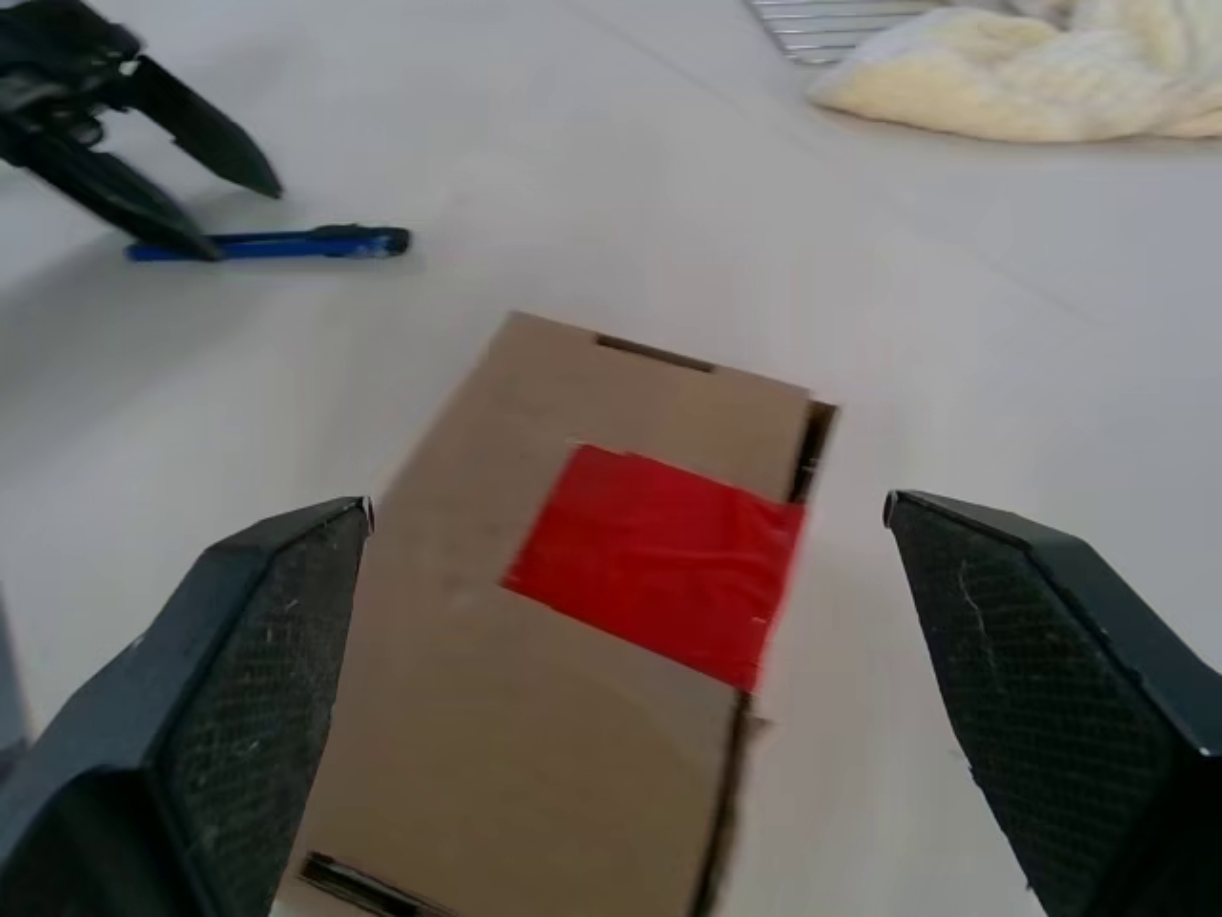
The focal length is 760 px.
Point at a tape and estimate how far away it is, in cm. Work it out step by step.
Position in the image: (657, 558)
Edge pixels: (546, 500), (779, 601)
Apparent size = √((779 - 546)² + (601 - 500)²) = 254 px
True size ≈ 5.5 cm
Distance from the camera = focal length · true size / apparent size = 760 · 5.5 / 254 = 16.5 cm
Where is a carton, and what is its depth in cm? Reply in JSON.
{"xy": [516, 765], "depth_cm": 13.3}
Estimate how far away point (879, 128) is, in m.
0.411
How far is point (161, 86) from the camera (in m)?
0.305
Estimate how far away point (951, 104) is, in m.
0.396
